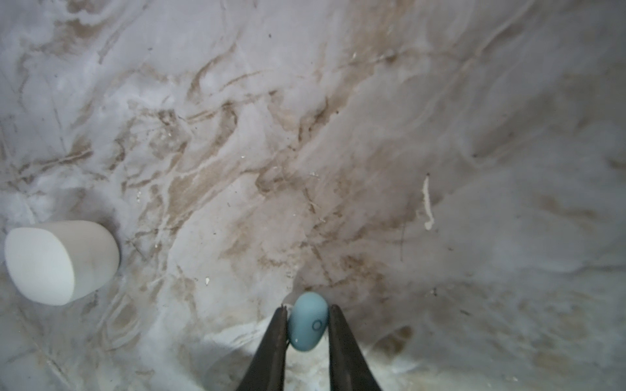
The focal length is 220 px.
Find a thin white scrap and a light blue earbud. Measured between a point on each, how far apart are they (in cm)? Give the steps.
Thin white scrap: at (428, 203), depth ≈ 8.2 cm
Light blue earbud: at (308, 324), depth ≈ 8.5 cm
Difference in the image plane ≈ 6.2 cm
Depth difference = 8.5 - 8.2 = 0.3 cm
Distance = √(difference in the image plane² + depth difference²) = √(6.2² + 0.3²) = 6.2 cm
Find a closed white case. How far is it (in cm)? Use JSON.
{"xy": [61, 262], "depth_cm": 10.9}
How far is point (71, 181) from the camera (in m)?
0.137
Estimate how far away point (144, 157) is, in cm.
11.7
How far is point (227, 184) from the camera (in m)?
0.105
